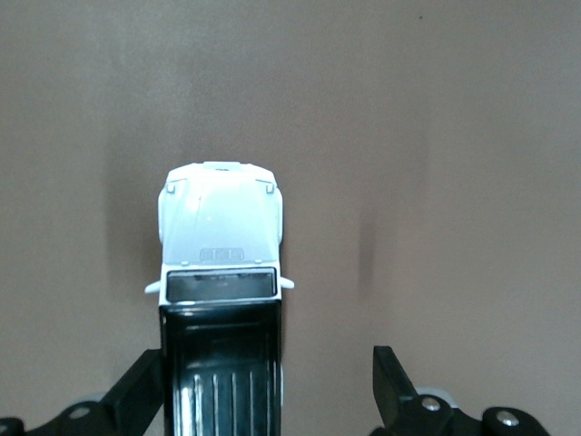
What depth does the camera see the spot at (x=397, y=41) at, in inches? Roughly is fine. 7
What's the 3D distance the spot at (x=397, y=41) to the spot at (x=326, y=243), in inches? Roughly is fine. 4
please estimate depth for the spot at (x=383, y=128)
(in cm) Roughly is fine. 18
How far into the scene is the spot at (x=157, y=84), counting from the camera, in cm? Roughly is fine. 16
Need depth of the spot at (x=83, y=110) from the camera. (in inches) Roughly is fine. 6
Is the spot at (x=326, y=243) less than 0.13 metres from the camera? No
